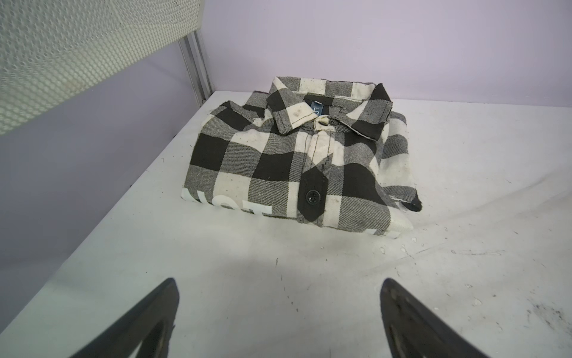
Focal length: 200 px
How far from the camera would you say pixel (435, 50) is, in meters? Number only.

0.332

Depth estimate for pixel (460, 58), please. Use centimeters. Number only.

33.1

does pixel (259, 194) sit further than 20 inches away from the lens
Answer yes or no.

No.

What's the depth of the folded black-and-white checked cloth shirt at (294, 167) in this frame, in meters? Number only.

0.201

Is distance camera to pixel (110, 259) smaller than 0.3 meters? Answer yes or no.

Yes.

